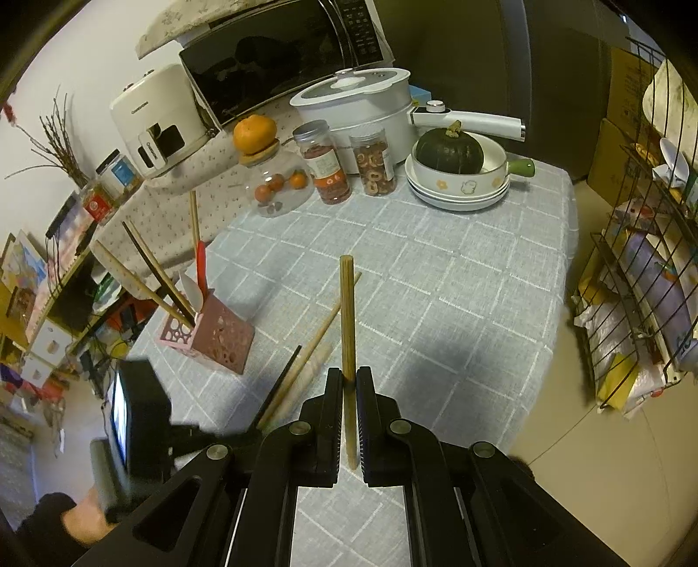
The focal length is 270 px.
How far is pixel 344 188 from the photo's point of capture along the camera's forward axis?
1.437 feet

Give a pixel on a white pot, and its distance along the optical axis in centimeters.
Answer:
[362,105], 34.1 centimeters

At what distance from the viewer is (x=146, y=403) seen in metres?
0.104

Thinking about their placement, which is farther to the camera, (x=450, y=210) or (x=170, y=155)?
(x=170, y=155)

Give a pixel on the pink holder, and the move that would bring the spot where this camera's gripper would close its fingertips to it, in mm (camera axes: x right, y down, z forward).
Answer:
[213,336], offset (-160, -2, 153)

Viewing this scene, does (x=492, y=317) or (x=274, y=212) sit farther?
(x=274, y=212)

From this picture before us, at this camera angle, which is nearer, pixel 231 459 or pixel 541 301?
pixel 231 459

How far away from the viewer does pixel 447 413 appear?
0.242 metres

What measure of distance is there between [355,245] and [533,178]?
1.176 ft

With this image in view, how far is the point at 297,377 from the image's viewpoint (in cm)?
30.6

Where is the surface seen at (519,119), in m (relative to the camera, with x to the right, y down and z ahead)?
(0.285, -0.315, 0.302)

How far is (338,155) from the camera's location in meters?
0.427

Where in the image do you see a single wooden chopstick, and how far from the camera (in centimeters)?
[347,314], 12.1 centimeters

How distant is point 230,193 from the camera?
2.141 ft

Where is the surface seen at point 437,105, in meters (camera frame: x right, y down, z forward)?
(0.151, -0.349, 0.352)

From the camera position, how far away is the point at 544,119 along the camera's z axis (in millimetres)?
392

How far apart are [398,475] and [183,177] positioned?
2.560 feet

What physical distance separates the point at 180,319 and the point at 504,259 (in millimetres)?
429

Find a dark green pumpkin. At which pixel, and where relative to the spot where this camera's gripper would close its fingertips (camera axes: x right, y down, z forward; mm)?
(449, 151), offset (134, -249, 175)

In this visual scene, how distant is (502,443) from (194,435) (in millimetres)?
293

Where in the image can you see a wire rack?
(632,262)

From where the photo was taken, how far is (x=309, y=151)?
370mm
